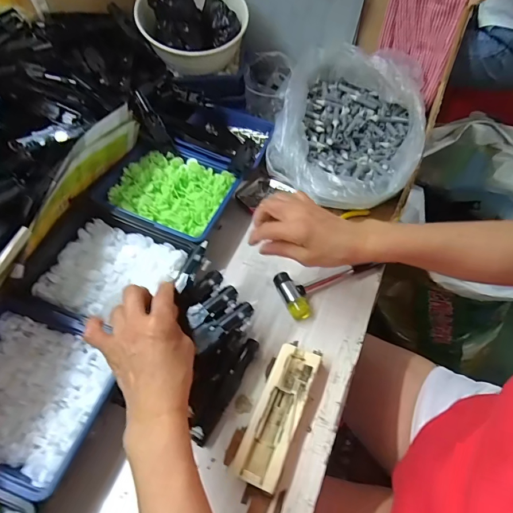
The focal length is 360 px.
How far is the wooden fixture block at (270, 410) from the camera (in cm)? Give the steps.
Edge pixels: (301, 348), (249, 485)
True size ≈ 15.3 cm
Size in pixels = sqrt((301 - 249)^2 + (485 - 348)^2) = 147 px
Distance = focal length * true size / size in pixels = 360 * 15.3 / 147 = 37.5 cm
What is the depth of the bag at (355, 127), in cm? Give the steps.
Edge pixels: (345, 44), (345, 210)
True size ≈ 26.2 cm
Size in pixels = 210 - 44 = 166 px
Distance = focal length * true size / size in pixels = 360 * 26.2 / 166 = 56.8 cm
